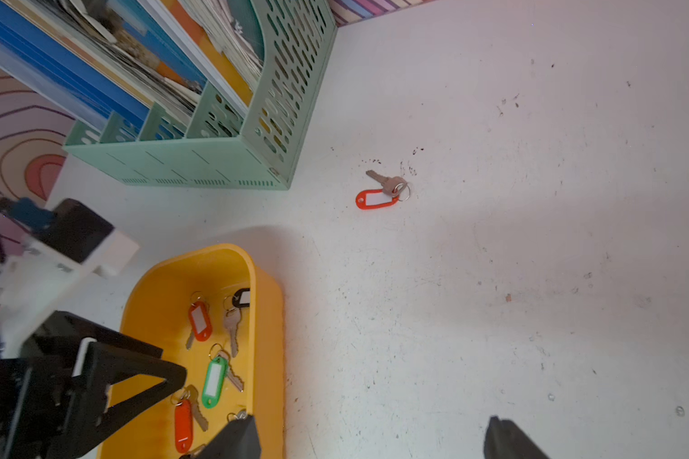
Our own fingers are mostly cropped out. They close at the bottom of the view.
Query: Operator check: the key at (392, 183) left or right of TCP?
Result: right
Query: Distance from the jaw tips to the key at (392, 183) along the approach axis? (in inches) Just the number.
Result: 10.9
